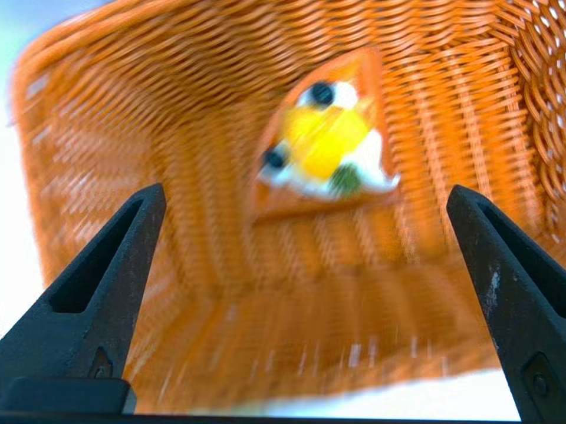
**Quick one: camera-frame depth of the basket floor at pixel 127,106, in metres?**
Close to 0.238 m.

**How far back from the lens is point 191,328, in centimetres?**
22.8 cm, roughly.

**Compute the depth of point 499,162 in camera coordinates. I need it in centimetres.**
It's 22.4 cm away.

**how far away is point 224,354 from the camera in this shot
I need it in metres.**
The camera is 0.199 m from point 224,354.

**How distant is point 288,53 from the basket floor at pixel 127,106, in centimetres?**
Roughly 10.5 cm.

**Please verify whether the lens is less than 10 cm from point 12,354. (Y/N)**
Y.

